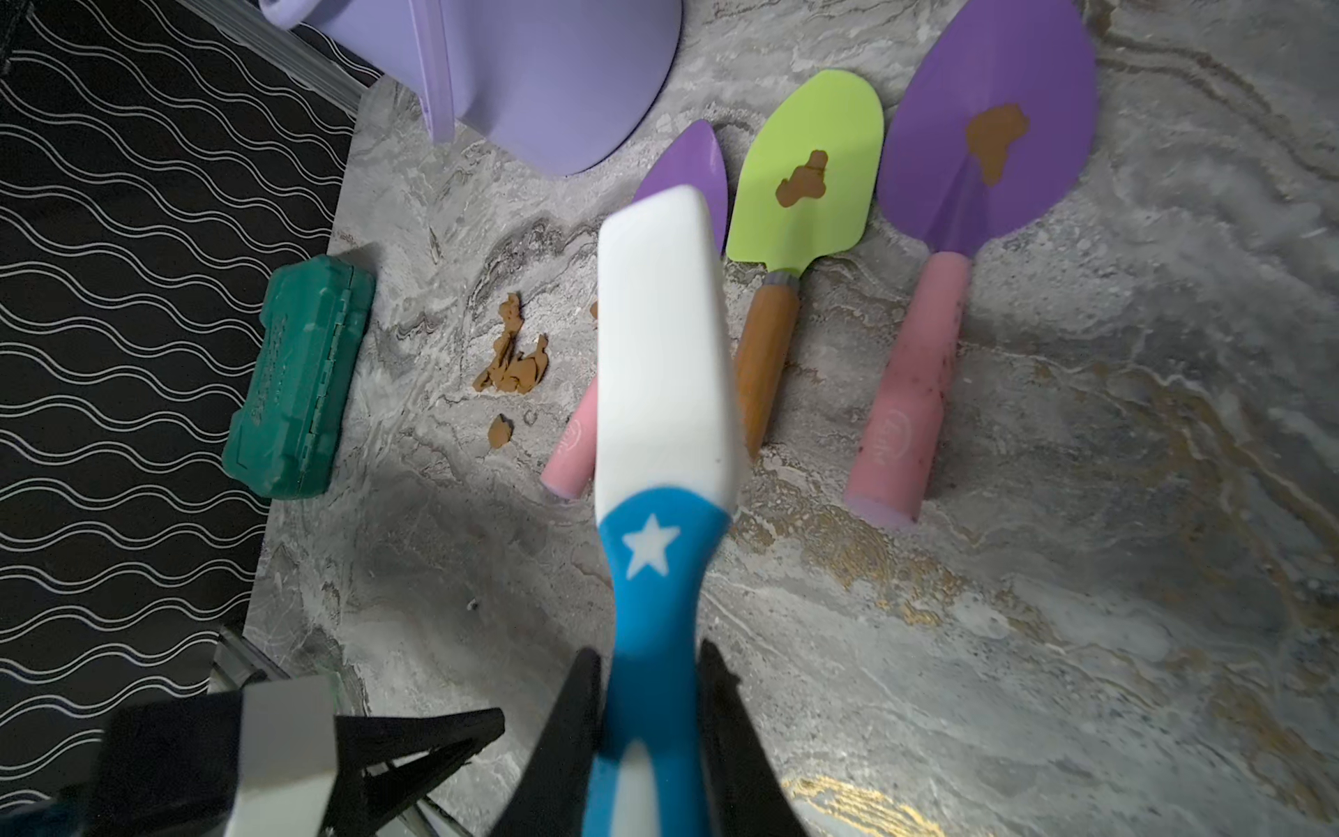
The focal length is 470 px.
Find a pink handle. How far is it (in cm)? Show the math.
Pixel: (890, 472)
Opposite edges: (875, 525), (949, 252)
Apparent span = √((949 − 875)² + (525 − 252)²) = 283 px
Actual span ≈ 10.5 cm
Distance = focal length × actual span / apparent span = 470 × 10.5 / 283 = 17.4 cm
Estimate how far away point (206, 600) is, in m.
0.583
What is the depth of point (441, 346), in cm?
42.3
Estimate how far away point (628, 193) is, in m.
0.322
